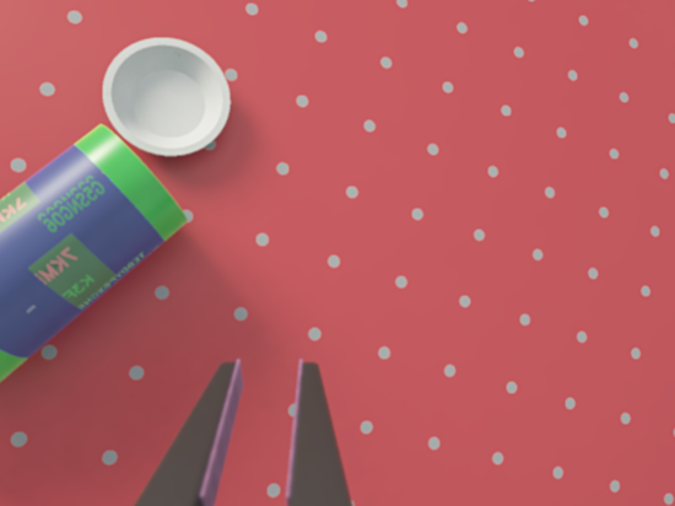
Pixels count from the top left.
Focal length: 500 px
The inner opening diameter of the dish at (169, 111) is 5.8cm.
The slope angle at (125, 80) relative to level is 47°.
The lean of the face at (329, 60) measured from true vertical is 90°.
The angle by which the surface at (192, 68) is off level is 46°.
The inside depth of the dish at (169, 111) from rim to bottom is 1.0cm.
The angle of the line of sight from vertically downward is 17°.
